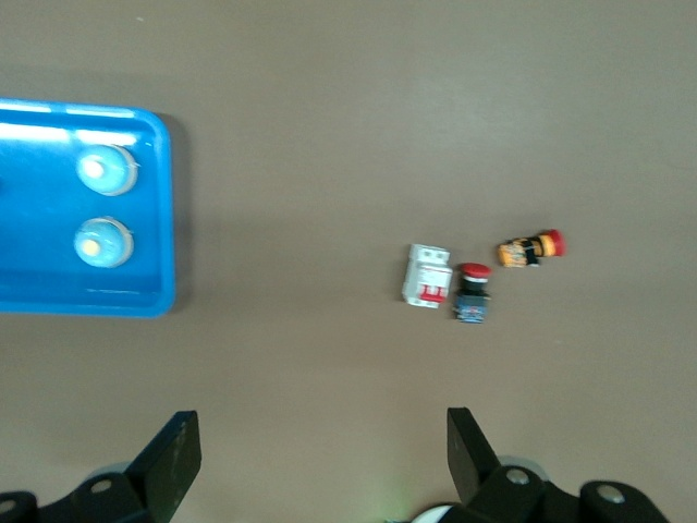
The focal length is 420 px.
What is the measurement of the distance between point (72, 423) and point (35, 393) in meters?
0.067

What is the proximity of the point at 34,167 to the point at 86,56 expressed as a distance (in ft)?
0.507

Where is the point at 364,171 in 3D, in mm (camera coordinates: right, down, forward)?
(17, -119, 550)

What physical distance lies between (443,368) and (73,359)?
1.751 feet

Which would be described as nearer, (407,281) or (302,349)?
(407,281)

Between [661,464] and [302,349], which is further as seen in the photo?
[661,464]

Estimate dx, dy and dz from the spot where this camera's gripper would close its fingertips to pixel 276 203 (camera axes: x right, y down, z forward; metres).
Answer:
(-0.088, -0.139, 0.391)

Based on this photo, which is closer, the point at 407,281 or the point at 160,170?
the point at 160,170

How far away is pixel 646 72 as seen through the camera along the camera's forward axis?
0.534 metres

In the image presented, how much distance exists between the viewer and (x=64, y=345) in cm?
59.1

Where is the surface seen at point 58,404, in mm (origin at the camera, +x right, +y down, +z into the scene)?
(-429, 207, 612)

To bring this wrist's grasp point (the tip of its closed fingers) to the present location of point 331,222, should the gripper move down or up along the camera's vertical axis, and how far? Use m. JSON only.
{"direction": "up", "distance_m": 0.114}

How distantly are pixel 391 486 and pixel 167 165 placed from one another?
577 millimetres

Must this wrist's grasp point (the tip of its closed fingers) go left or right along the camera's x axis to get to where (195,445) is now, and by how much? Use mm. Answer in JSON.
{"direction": "left", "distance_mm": 43}

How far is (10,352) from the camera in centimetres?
59.0

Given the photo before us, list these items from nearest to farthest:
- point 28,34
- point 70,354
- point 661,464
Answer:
point 28,34 < point 70,354 < point 661,464

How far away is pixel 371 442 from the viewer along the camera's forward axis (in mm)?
647

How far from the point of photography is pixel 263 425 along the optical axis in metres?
0.633

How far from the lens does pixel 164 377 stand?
60.8 centimetres

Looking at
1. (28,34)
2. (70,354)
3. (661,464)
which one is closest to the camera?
(28,34)

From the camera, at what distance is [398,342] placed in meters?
0.609

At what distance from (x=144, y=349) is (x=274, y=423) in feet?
0.716

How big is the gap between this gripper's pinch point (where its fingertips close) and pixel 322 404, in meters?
0.489

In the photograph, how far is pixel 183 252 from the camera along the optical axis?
56.6 centimetres

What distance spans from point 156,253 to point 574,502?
0.563 meters

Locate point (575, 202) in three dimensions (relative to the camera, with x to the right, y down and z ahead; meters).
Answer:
(0.306, -0.083, 0.570)

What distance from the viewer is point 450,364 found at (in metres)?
0.621
